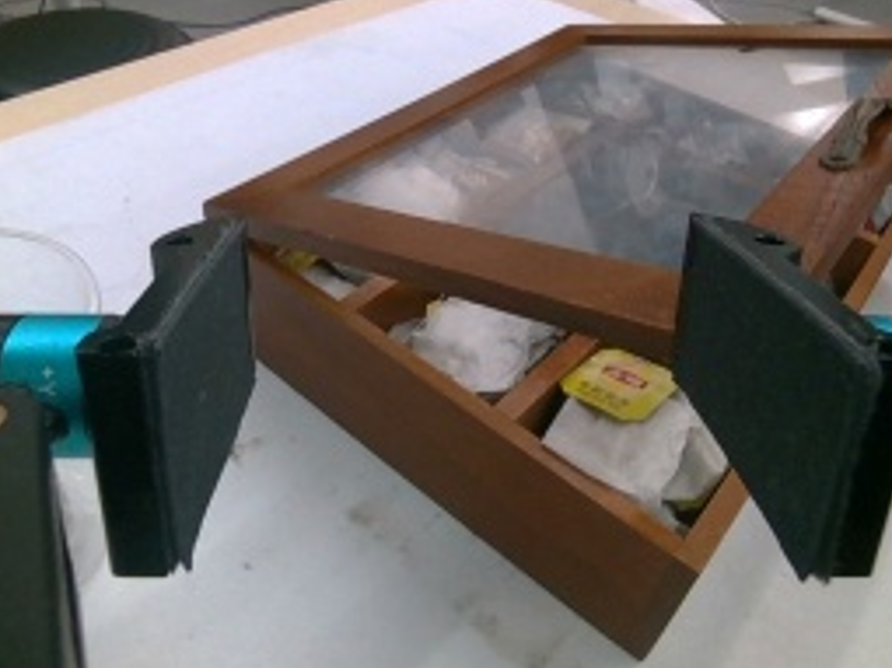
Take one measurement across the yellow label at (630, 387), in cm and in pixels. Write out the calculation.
Physical size ≈ 2.5 cm
Endpoints: (583, 367), (660, 401)
Size in pixels = sqrt((660 - 583)^2 + (401 - 367)^2) = 84 px
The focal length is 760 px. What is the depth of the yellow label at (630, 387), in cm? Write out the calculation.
Distance from the camera = focal length * physical size / size in pixels = 760 * 2.5 / 84 = 22.6 cm
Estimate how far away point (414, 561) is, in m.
0.24
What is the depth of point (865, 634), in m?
0.23
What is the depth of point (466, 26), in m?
0.59
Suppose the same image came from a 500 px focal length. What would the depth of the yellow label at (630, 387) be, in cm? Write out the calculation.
Distance from the camera = focal length * physical size / size in pixels = 500 * 2.5 / 84 = 14.9 cm
